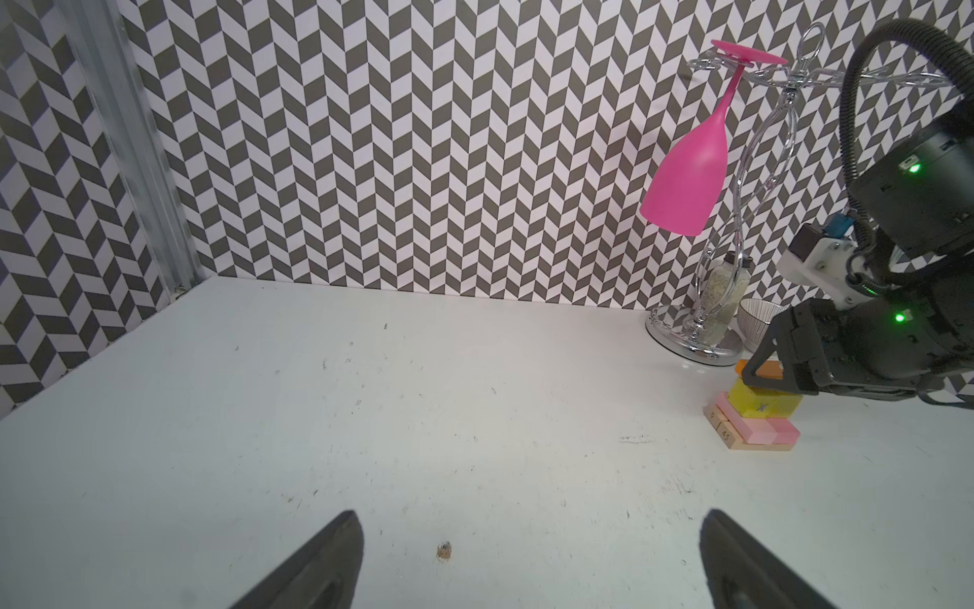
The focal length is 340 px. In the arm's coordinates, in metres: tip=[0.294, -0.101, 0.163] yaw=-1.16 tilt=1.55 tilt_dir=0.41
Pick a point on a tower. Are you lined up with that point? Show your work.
Tower: pixel (754, 422)
Spot straight below the gripper: below the picture
Offset right in the picture ≈ 0.263 m
Offset up in the picture ≈ 0.214 m
Picture right, in the arm's axes = (cos(yaw), sin(yaw)) = (cos(-1.16), sin(-1.16)) = (0.399, -0.917)
Picture up, in the arm's axes = (-sin(yaw), cos(yaw)) = (0.917, 0.399)
Move = offset right × picture right + offset up × picture up = 0.263 × (0.399, -0.917) + 0.214 × (0.917, 0.399) = (0.301, -0.156) m
New position = tip + move = (0.294, -0.101) + (0.301, -0.156) = (0.595, -0.257) m
Length of the move = √(0.301² + (-0.156)²) = 0.339 m
Lined up (within 0.02 m)? 0.339 ≥ 0.02, so no
